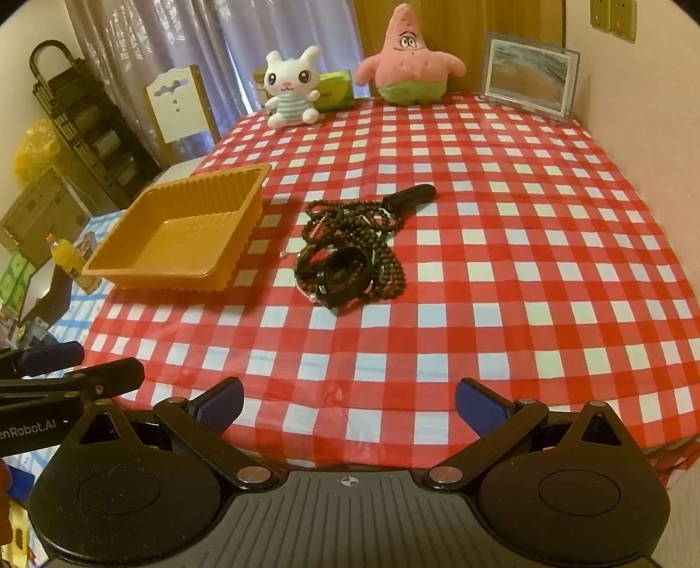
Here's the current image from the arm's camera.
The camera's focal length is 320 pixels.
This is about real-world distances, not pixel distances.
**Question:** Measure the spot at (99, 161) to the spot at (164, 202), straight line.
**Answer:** My estimate is 71.6 inches.

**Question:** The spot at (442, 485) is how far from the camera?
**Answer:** About 2.0 inches from the camera.

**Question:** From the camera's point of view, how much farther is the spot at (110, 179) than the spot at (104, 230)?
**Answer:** Something like 18.8 inches.

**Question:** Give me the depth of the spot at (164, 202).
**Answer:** Estimated at 19.0 inches.

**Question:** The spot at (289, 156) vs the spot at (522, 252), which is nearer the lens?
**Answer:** Should be the spot at (522, 252).

